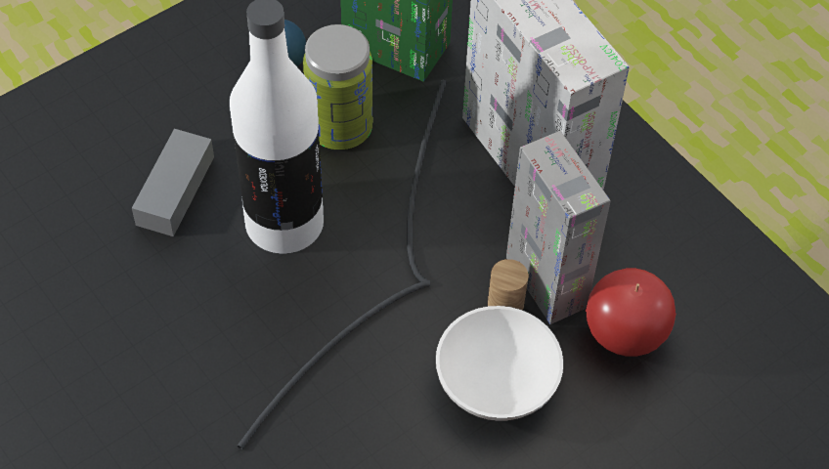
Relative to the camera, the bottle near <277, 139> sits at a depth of 132 centimeters.
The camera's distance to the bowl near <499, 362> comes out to 140 centimeters.
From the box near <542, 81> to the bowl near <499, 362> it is 26 centimeters.
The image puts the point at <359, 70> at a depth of 145 centimeters.
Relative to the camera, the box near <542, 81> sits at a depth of 136 centimeters.
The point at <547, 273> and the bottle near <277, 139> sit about 27 centimeters from each other.
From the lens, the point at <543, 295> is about 142 centimeters away.
